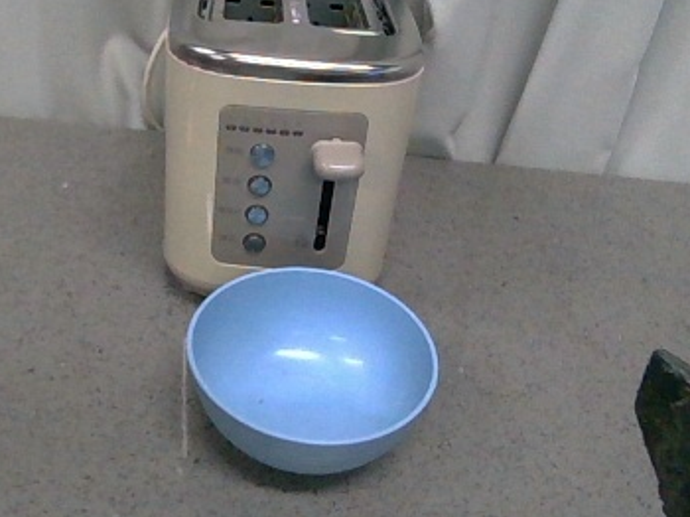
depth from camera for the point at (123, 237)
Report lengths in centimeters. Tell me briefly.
Seen from the camera, the point at (123, 237) lies at a depth of 58.2 centimeters.

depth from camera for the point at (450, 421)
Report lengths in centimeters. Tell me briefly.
Seen from the camera, the point at (450, 421) lies at a depth of 48.2 centimeters.

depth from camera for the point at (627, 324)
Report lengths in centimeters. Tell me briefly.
Seen from the camera, the point at (627, 324) lies at a depth of 58.6 centimeters.

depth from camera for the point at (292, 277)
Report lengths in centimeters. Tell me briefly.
Seen from the camera, the point at (292, 277) lies at a depth of 48.0 centimeters.

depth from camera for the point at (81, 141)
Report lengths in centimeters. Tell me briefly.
Seen from the camera, the point at (81, 141) lies at a depth of 69.8 centimeters.

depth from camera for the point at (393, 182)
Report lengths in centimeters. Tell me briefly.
Seen from the camera, the point at (393, 182) lies at a depth of 49.0 centimeters.

